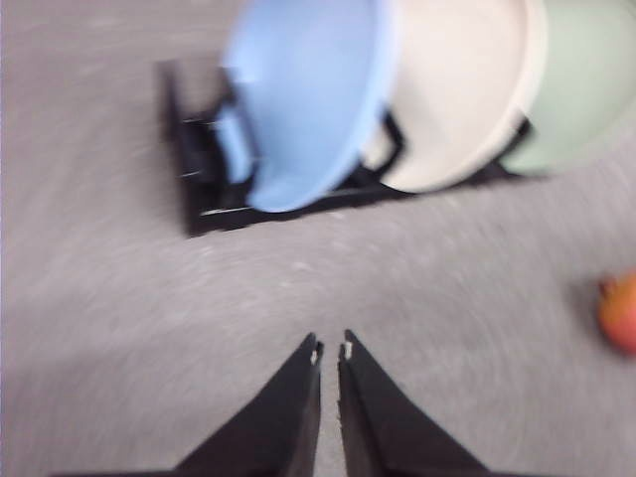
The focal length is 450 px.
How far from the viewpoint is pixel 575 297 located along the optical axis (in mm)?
435

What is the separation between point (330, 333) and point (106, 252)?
0.184m

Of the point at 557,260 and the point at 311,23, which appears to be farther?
the point at 557,260

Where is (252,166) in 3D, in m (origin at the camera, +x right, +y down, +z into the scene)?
(-0.060, -0.055, 0.350)

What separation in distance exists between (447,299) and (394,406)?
0.324 metres

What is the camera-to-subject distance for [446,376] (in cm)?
35.9

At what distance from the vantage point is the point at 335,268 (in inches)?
15.33

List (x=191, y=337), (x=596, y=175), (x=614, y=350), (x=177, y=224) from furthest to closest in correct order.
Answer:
(x=596, y=175) → (x=614, y=350) → (x=177, y=224) → (x=191, y=337)

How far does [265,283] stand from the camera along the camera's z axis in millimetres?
368

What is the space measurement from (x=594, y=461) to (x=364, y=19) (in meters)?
0.375

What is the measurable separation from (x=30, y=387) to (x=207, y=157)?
0.215 metres

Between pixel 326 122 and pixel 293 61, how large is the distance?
3.20 inches

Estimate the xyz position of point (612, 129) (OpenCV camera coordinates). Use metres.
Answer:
(0.251, -0.096, 0.404)

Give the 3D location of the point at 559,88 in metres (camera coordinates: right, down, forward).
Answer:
(0.234, -0.152, 0.465)

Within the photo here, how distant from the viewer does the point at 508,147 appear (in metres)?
0.464

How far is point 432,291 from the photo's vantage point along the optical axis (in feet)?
1.305

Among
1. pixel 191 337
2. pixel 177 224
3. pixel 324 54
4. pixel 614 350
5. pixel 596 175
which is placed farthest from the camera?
pixel 596 175

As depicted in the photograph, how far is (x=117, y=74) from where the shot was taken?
45.2 centimetres

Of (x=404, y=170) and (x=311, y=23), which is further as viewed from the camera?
(x=404, y=170)

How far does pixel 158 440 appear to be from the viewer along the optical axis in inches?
11.46

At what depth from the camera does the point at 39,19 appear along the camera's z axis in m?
0.467

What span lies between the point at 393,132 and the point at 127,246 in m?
0.240

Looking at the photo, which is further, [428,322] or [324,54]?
[428,322]
